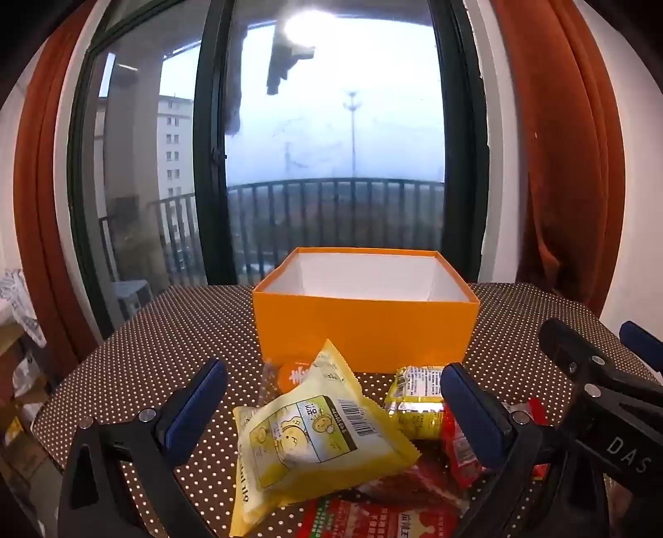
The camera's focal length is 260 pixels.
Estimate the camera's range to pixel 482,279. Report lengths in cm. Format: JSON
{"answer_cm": 65.2}

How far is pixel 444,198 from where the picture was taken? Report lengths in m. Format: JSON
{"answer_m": 0.672}

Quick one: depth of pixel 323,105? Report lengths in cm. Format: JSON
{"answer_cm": 60.7}

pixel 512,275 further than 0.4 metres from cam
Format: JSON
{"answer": true}

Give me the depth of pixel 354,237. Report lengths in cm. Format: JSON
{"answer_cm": 78.3}

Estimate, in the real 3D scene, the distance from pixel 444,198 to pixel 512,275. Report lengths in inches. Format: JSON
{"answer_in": 12.2}

